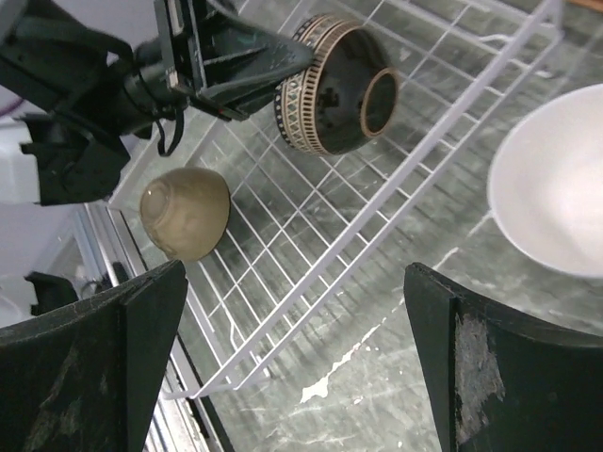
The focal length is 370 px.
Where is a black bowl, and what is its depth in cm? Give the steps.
Pixel: (334, 105)
Edges: (318, 154), (359, 24)
Size in pixels = √((359 − 318)² + (154 − 24)²) = 136 px
True size ≈ 9.7 cm
Distance = focal length × true size / size in pixels = 370 × 9.7 / 136 = 26.4 cm
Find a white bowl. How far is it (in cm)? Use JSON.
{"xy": [545, 178], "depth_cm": 25.8}
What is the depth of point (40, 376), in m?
0.07
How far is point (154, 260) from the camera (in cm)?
54.6
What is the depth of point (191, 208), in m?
0.39
